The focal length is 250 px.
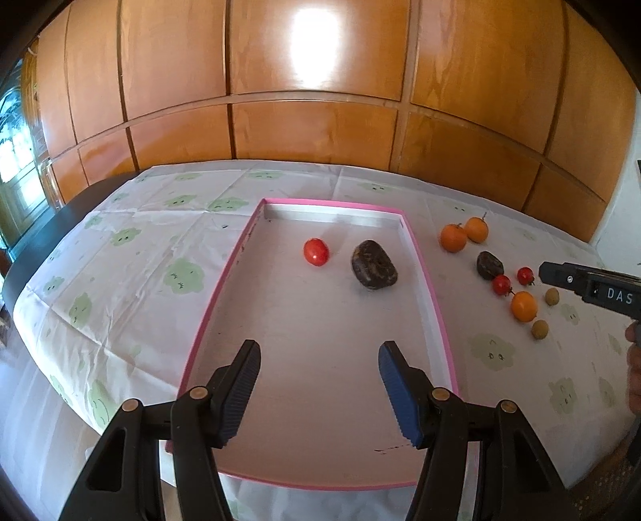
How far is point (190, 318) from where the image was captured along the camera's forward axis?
21.1 centimetres

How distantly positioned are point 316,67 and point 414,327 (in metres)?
0.500

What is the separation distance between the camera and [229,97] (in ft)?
1.382

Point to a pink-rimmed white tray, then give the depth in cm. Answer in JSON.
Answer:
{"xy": [432, 305], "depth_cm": 19.9}

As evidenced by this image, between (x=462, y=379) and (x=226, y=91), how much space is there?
65.7 cm

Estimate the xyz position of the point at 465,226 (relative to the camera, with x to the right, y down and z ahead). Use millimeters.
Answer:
(232, -83, 335)

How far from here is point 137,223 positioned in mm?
330

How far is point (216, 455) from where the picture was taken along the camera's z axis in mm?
127

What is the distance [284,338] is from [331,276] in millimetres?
84

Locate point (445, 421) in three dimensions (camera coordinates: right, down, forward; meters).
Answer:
(0.039, 0.043, 0.059)

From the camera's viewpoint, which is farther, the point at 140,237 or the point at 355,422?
the point at 140,237

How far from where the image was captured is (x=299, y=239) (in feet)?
0.953

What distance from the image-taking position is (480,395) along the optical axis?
0.541ft

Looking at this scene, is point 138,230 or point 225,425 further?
point 138,230

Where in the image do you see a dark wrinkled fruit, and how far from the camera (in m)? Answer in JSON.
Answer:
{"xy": [373, 263], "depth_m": 0.223}

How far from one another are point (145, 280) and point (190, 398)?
0.243 metres

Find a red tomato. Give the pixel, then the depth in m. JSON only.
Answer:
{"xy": [315, 251], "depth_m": 0.247}

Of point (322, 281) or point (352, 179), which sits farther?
point (352, 179)

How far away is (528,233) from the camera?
0.380 m

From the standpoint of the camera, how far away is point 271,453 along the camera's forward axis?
133 mm
